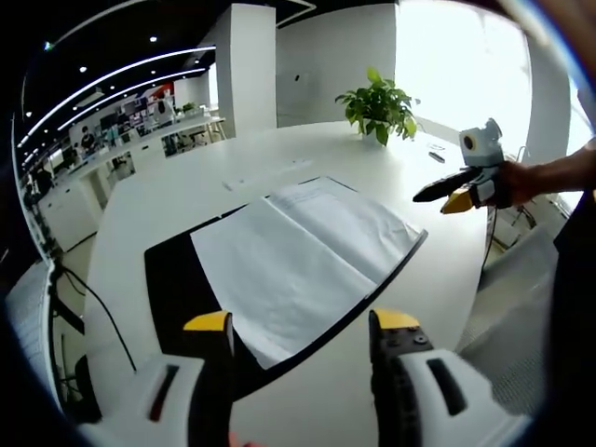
### Please determine how far apart the point at (320,85) and the point at (176,207) are. (Unit: feet) Round it.
10

### Please determine how far apart the point at (345,329) and the point at (189,229) are. (Unit: feet) Round it.
1

### Please determine how far apart the point at (349,75) and the point at (157,116) are. (Unit: feet) Round it.
13

### How much distance separates the camera from the point at (281,88) (feet)? Round it.
10

### Check if the point at (349,75) is closer to camera than the point at (176,207).
No

